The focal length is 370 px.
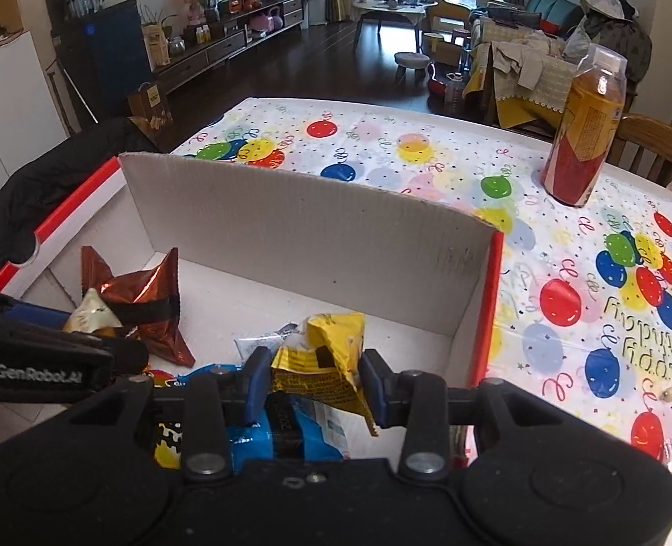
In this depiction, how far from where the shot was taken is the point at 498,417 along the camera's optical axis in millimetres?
72

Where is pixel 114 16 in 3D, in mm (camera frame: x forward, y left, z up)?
(1408, 1196, 1419)

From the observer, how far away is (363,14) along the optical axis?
2.683m

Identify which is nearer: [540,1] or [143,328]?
[143,328]

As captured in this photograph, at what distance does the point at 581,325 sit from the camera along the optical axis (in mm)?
262

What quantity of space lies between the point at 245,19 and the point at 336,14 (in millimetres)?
1599

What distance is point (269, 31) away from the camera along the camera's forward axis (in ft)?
9.940

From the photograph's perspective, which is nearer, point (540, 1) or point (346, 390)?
point (346, 390)

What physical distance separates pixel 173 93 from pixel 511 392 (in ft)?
9.680

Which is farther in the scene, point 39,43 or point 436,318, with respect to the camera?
point 39,43

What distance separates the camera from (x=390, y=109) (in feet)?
1.659

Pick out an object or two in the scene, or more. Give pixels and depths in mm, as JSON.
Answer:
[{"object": "crumpled yellow foil packet", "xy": [325, 358], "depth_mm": 126}, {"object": "smooth tablecloth", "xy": [425, 149], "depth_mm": 431}, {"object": "tall plastic bottle", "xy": [584, 129], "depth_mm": 300}]

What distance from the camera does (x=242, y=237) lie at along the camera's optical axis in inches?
10.34

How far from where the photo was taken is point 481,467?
5.4 cm

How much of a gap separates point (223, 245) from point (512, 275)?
24.1cm

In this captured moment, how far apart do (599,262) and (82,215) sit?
1.502ft

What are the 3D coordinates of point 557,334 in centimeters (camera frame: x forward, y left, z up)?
(25.8, -17.8, -4.9)

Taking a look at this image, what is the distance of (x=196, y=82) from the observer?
8.296 feet
